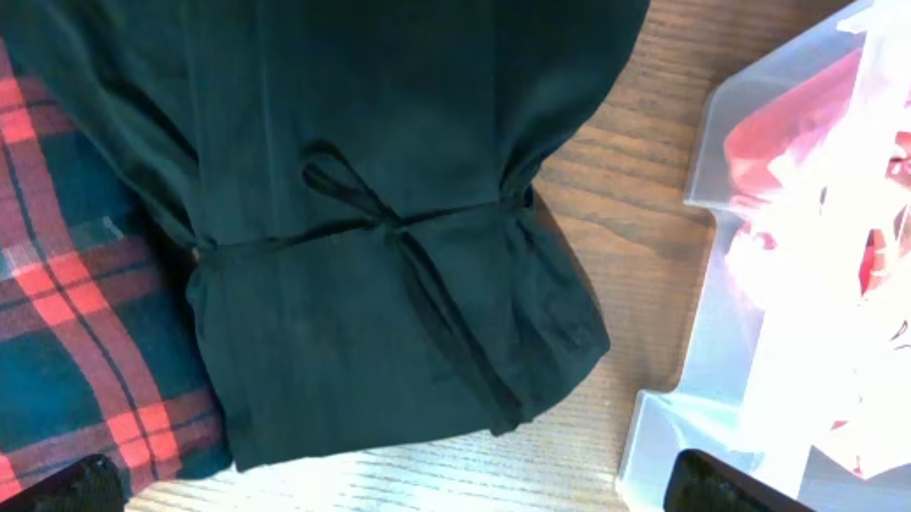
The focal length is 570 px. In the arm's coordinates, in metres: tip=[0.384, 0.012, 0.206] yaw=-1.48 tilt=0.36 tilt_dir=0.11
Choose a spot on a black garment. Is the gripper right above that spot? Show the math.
Black garment: at (363, 227)
Where the gripper would land: (382, 319)
Error right in the image ≈ -0.008 m
Error up in the image ≈ 0.042 m
Image right, in the arm's axes = (cos(yaw), sin(yaw)) = (cos(-1.48), sin(-1.48)) = (0.091, -0.996)
Image up, in the arm's axes = (-sin(yaw), cos(yaw)) = (0.996, 0.091)
Move = error right · image right + error up · image up = -0.008 · (0.091, -0.996) + 0.042 · (0.996, 0.091) = (0.041, 0.012) m
New position = tip + move = (0.384, 0.012) + (0.041, 0.012) = (0.425, 0.024) m
Distance to move = √(0.041² + 0.012²) = 0.043 m
Lined up (within 0.02 m)? 0.043 ≥ 0.02, so no
